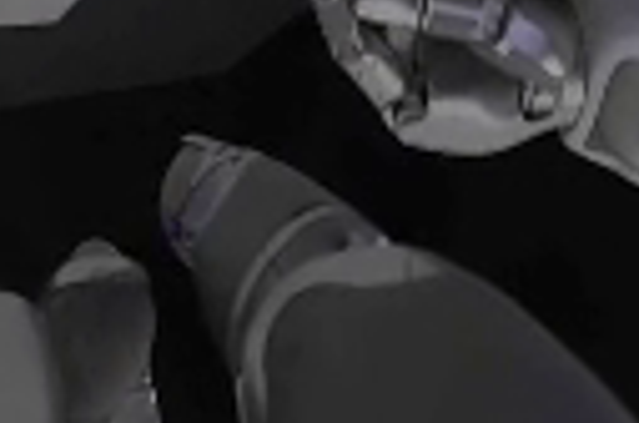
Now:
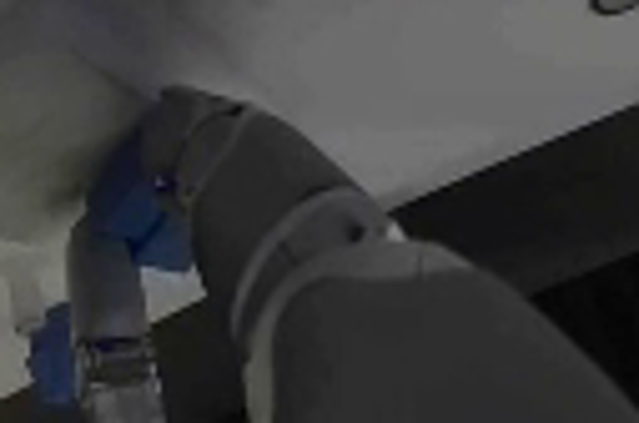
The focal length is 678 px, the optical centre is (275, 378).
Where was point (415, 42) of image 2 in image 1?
out of view
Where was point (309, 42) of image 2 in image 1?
out of view
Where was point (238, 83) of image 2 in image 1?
out of view
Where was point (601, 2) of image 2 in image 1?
out of view
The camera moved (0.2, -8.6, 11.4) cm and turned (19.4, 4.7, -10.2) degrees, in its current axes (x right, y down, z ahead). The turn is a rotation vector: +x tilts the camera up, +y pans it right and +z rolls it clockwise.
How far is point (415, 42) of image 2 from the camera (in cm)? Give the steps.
Match in image 1: out of view, so can't triangulate
Depth ~ 13.4 cm
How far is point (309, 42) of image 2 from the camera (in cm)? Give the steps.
Match in image 1: out of view, so can't triangulate
Depth ~ 12.4 cm
